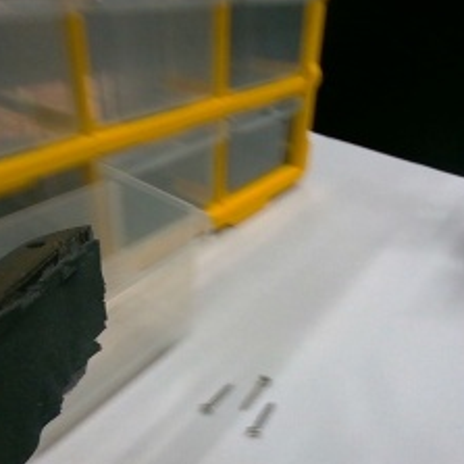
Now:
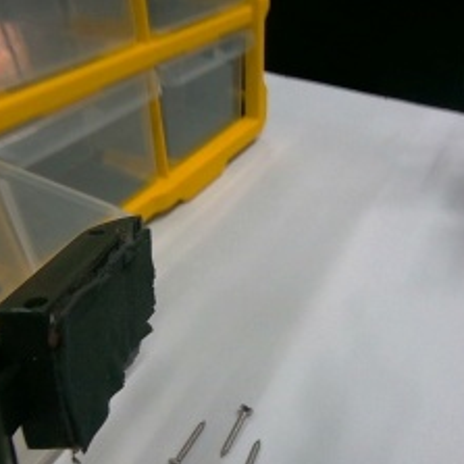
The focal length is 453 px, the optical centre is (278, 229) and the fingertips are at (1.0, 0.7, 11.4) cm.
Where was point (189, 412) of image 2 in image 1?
[218, 379]
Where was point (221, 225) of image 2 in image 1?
[259, 248]
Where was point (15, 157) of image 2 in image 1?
[121, 169]
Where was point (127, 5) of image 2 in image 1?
[211, 68]
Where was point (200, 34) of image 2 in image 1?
[261, 94]
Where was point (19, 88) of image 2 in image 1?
[130, 121]
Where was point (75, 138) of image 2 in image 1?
[162, 162]
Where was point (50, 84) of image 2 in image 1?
[149, 121]
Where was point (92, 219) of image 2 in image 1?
[174, 215]
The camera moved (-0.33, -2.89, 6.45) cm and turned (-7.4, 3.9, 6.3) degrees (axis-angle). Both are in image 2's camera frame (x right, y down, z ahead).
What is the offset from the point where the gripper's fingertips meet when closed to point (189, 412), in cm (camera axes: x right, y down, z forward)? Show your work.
Same point in image 1: (218, 379)
Lens distortion: small
Corrected for the turn = (218, 379) rotated by (7.4, -3.9, -6.3) degrees = (202, 325)
Parallax in y = 325 − 412 = -87 px
Pixels from centre = 325 − 229 = 96 px
Depth = (focal length × move down − pixels from centre × move ahead) ÷ parallax = (453 × (-2.89) − 96 × 6.45) ÷ (-87) = (-1309.17 − 619.2) ÷ (-87) = -1928.37 ÷ (-87) = 22.2 cm
Right of the camera = (x − centre x) × depth ÷ focal length = (189 − 278) × 22.2 ÷ 453 = -4.4 cm
Down from the camera = (y − centre y) × depth ÷ focal length = (412 − 229) × 22.2 ÷ 453 = 9.0 cm
From the fingertips = (right, down, depth) − fingertips = (-4.4, 9.0, 22.2) − (1.0, 0.7, 11.4) = (-5.4, 8.3, 10.8) cm
Between the fingers? no
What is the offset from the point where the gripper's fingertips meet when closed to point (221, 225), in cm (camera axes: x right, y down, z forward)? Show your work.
Same point in image 1: (259, 248)
Lens distortion: small
Corrected for the turn = (259, 248) rotated by (7.4, -3.9, -6.3) degrees = (227, 193)
Parallax in y = 193 − 225 = -32 px
Pixels from centre = 193 − 229 = -36 px
Depth = (focal length × move down − pixels from centre × move ahead) ÷ parallax = (453 × (-2.89) − (-36) × 6.45) ÷ (-32) = (-1309.17 − (-232.2)) ÷ (-32) = -1076.97 ÷ (-32) = 33.7 cm
Right of the camera = (x − centre x) × depth ÷ focal length = (221 − 278) × 33.7 ÷ 453 = -4.2 cm
Down from the camera = (y − centre y) × depth ÷ focal length = (225 − 229) × 33.7 ÷ 453 = -0.3 cm
From the fingertips = (right, down, depth) − fingertips = (-4.2, -0.3, 33.7) − (1.0, 0.7, 11.4) = (-5.2, -1.0, 22.3) cm
Between the fingers? no
